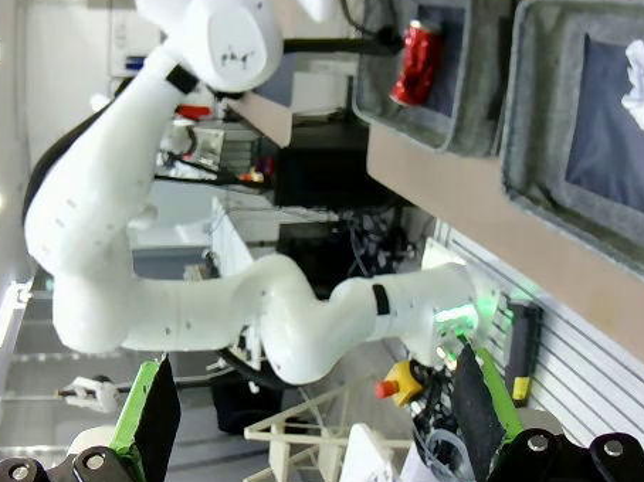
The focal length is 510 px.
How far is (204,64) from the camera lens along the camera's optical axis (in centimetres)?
45.0

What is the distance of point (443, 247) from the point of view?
3.374 feet

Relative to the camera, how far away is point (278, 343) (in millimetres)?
800

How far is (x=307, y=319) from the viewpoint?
32.15 inches

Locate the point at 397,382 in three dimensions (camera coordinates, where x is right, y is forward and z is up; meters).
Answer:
(0.165, 1.082, -0.299)

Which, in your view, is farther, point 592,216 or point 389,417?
point 389,417

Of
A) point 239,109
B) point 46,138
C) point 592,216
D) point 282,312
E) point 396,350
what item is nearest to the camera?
point 592,216

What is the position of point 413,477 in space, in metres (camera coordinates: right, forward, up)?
(0.227, 1.151, -0.560)

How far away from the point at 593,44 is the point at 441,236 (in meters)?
0.600

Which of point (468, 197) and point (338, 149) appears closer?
point (468, 197)

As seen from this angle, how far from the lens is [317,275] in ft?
9.950

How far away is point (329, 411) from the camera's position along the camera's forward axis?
3.019 m

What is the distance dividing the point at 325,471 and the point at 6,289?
11.464ft

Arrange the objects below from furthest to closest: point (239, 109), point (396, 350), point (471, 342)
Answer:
1. point (396, 350)
2. point (239, 109)
3. point (471, 342)

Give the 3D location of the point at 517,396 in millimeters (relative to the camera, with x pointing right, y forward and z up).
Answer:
(320, 787, -251)

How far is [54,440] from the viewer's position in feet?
10.214

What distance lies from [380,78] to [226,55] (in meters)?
0.451

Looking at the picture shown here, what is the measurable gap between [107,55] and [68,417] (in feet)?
12.994

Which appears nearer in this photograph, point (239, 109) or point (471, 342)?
point (471, 342)

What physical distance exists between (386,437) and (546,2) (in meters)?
2.695

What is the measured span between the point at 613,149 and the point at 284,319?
0.532 metres

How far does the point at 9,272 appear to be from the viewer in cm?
436.3

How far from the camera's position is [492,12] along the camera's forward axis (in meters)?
0.561
